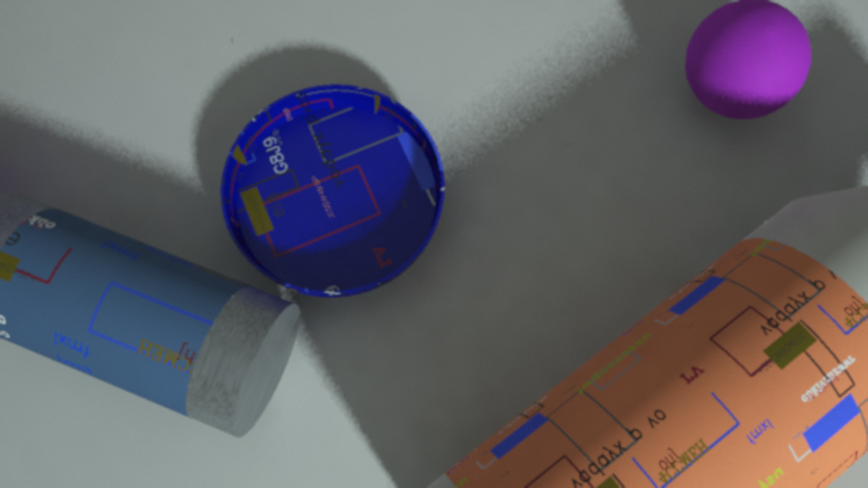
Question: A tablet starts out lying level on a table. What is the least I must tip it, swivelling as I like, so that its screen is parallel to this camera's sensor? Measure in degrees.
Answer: About 17 degrees

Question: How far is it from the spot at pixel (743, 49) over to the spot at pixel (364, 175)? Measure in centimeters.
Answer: About 13.0 centimetres

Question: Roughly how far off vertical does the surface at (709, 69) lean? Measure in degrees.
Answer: About 24 degrees

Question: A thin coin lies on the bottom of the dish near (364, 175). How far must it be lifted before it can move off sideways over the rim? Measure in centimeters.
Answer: About 1.2 centimetres

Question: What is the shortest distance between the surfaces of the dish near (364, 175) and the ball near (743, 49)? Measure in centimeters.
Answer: About 8.9 centimetres

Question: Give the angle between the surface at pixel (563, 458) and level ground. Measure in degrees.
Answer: About 31 degrees

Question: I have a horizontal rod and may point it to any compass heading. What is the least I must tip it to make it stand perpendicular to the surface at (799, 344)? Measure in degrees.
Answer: About 82 degrees

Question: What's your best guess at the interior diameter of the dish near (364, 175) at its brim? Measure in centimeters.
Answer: About 7.1 centimetres

